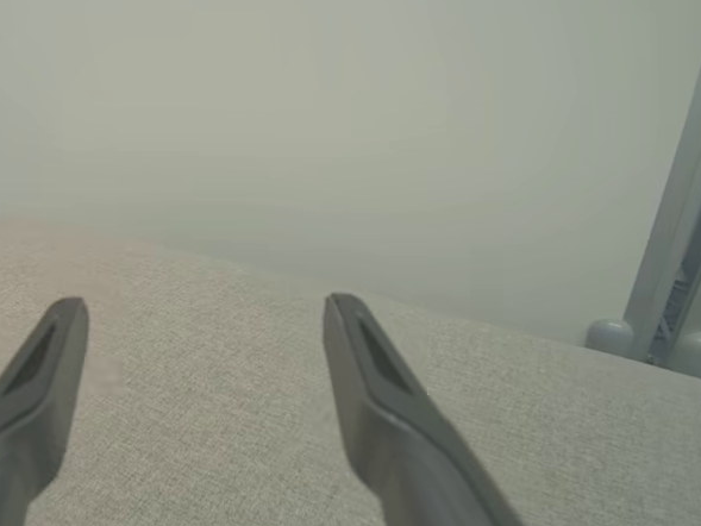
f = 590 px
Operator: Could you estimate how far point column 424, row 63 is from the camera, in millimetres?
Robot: 621 mm
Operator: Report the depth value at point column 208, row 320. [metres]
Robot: 0.387 m
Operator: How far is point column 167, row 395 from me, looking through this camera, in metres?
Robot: 0.311 m
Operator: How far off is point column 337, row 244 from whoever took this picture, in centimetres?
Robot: 74.0 cm
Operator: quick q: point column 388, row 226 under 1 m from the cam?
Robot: yes
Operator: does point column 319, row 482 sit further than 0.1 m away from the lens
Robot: yes
